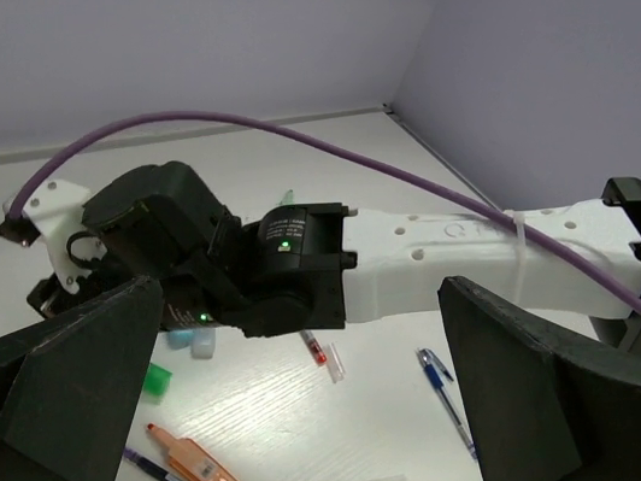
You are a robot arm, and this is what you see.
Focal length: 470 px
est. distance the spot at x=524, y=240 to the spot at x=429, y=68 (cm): 78.4
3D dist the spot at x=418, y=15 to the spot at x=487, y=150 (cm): 29.7
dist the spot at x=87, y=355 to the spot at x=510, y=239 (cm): 24.3
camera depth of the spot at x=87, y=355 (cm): 10.4
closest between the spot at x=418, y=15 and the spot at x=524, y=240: spot at x=524, y=240
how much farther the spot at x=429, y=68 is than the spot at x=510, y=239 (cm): 68.8
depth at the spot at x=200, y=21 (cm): 66.7
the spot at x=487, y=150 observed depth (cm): 91.2
